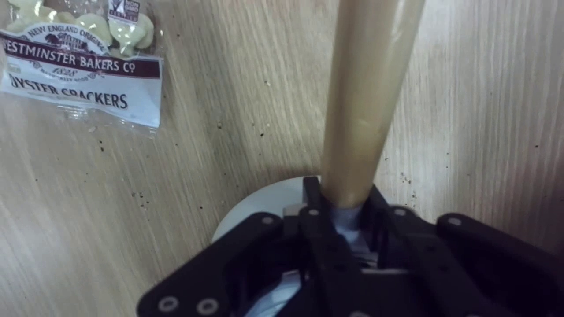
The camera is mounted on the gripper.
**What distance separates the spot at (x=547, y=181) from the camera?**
Approx. 10.8 inches

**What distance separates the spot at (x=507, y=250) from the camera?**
Approx. 4.1 inches

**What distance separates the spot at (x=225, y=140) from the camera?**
Approx. 9.5 inches

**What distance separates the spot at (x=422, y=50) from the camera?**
Approx. 9.1 inches

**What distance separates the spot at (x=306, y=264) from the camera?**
Approx. 4.3 inches

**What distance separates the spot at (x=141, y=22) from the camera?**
Approx. 7.9 inches

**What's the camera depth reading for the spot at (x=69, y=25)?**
Approx. 7.8 inches

